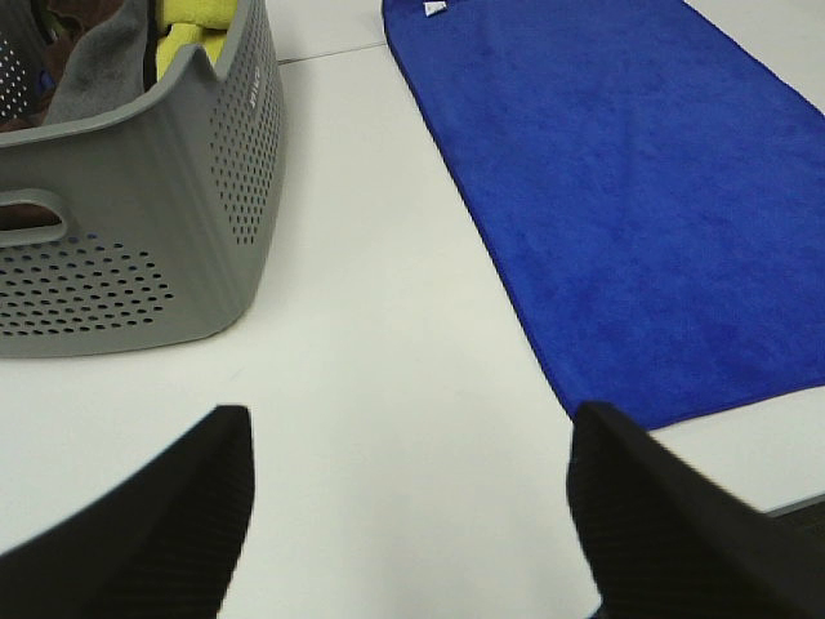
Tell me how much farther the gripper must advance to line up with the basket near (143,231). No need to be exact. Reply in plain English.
Along the gripper's pointing direction, the basket near (143,231) lies ahead of the fingertips by 25 cm.

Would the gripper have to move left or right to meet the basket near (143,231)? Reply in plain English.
To bring the tool in line with the basket near (143,231), nudge it left.

